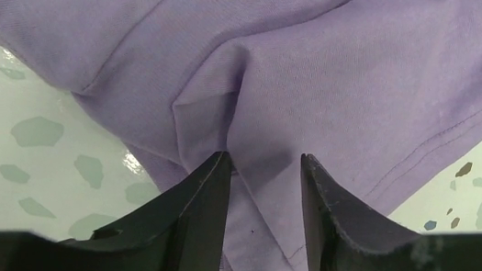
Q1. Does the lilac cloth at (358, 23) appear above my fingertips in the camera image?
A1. yes

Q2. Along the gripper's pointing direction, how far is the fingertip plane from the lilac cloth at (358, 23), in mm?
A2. 40 mm

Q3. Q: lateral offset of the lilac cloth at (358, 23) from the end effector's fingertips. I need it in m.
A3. 0.039 m right

